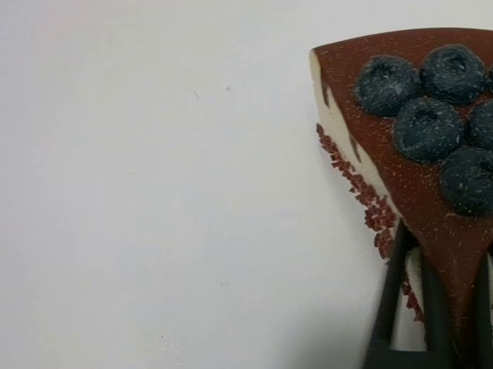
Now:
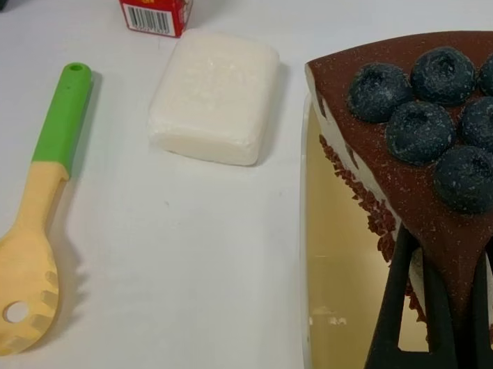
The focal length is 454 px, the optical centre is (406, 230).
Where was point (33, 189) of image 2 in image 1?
out of view
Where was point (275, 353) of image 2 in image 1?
out of view
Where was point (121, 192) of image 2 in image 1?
out of view
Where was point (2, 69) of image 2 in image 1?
out of view
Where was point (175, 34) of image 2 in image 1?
out of view
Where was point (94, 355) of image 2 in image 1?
out of view
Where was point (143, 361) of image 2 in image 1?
out of view
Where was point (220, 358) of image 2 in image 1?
out of view
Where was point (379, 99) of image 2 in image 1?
moved
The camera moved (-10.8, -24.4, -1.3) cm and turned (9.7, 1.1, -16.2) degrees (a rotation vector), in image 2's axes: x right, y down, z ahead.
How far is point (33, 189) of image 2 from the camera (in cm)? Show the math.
Same point in image 1: out of view, so can't triangulate
Depth by eye ≈ 21.9 cm
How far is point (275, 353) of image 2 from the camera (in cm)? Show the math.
Same point in image 1: out of view, so can't triangulate
Depth by eye ≈ 22.7 cm
